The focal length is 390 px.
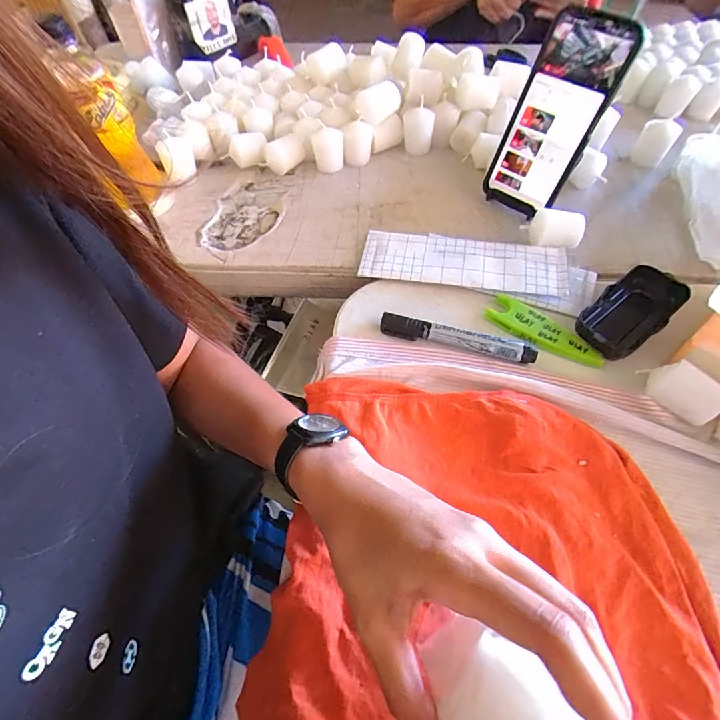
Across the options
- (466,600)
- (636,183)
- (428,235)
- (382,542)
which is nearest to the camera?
(466,600)

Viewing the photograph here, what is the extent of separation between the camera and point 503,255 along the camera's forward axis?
398 mm

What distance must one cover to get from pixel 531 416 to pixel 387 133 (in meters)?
0.414

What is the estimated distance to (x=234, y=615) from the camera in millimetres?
363

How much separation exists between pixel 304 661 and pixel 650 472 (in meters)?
0.273

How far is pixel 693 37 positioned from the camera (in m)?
0.660

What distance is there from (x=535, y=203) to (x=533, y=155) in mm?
47

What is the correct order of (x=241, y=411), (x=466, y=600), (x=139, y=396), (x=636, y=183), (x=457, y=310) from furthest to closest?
1. (x=636, y=183)
2. (x=457, y=310)
3. (x=241, y=411)
4. (x=139, y=396)
5. (x=466, y=600)

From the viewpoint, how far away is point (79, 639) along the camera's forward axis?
7.73 inches

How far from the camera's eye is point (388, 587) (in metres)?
0.171

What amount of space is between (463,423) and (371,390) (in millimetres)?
77

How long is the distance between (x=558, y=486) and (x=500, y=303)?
174 millimetres

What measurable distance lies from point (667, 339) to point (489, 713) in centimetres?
33.0

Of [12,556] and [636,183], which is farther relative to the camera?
[636,183]

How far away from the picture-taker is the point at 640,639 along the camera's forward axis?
23.3 centimetres

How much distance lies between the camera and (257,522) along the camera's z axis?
1.381 feet

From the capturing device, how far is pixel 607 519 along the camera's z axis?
0.273m

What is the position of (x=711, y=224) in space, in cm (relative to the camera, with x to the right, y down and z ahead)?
(38.0, -14.7, 42.7)

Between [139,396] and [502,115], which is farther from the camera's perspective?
[502,115]

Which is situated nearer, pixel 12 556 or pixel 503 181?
pixel 12 556

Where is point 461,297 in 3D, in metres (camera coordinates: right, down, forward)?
(0.099, -0.062, 0.385)

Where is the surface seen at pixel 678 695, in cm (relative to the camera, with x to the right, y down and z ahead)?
(17.4, 18.3, 21.6)

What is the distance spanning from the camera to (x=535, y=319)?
36.0 cm
